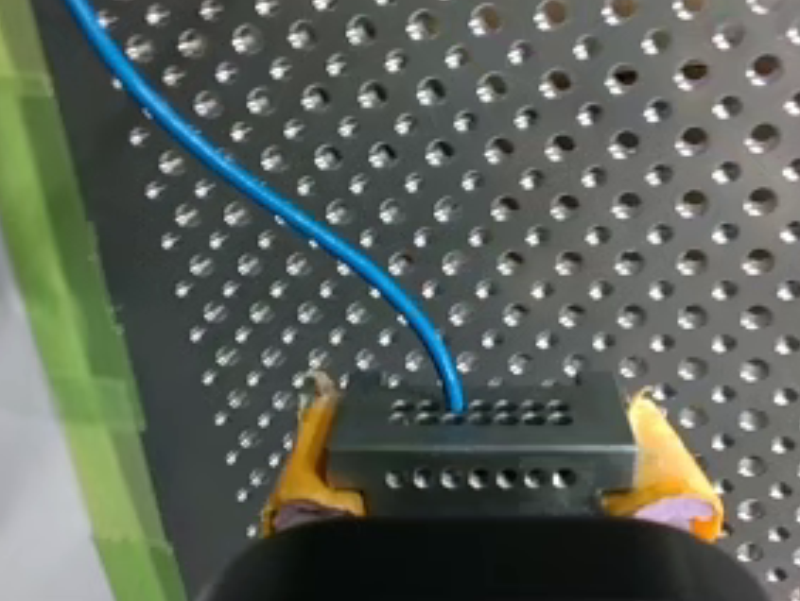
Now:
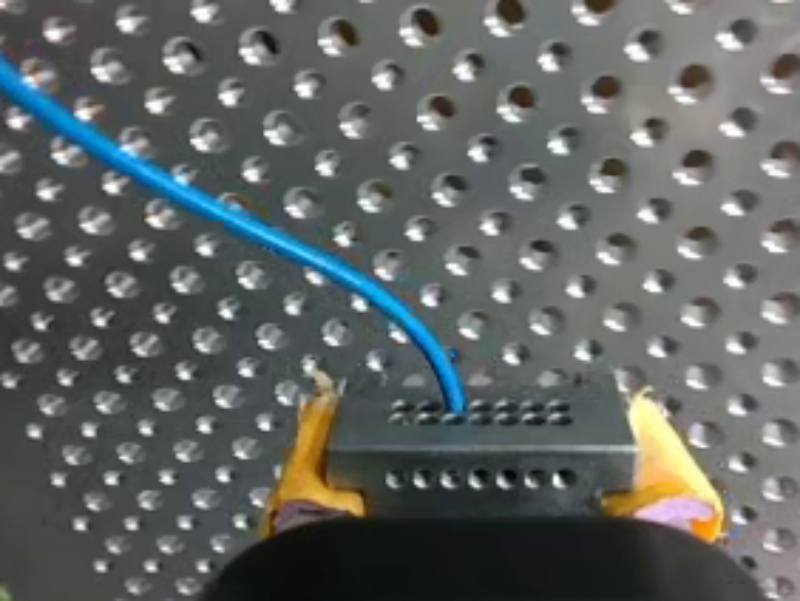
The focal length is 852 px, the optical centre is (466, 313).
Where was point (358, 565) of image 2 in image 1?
on the gripper
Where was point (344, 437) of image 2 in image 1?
on the gripper
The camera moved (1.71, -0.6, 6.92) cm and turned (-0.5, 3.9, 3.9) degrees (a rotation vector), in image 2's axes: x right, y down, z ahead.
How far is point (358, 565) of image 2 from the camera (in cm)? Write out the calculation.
Match in image 1: it moves with the camera, so can't triangulate
Depth by eye ≈ 8.2 cm
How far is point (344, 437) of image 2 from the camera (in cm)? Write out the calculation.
Match in image 1: it moves with the camera, so can't triangulate
Depth by eye ≈ 11.4 cm
